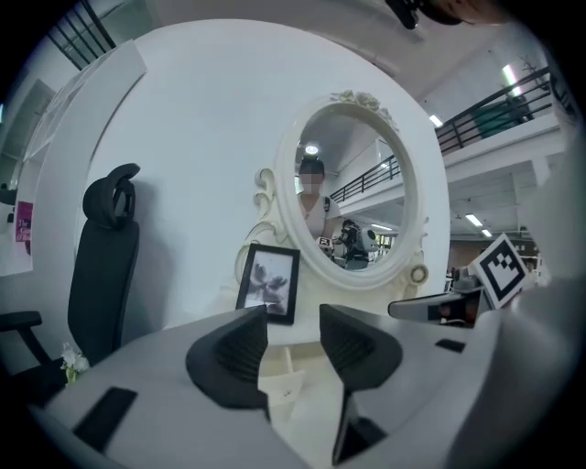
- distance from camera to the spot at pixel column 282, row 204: 321 mm
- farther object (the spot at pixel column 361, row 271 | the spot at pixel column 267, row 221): the spot at pixel column 361, row 271
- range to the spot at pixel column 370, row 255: 394 mm
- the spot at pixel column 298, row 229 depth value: 326 mm
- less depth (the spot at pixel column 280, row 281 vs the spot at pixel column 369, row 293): the spot at pixel column 280, row 281
